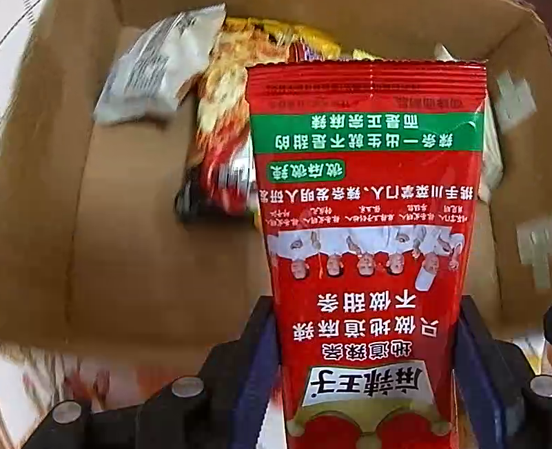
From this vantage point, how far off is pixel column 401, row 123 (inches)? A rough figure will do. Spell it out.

Three inches

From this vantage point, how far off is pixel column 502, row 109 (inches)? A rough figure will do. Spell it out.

Eleven inches

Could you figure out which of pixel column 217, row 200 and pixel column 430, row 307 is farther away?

Pixel column 217, row 200

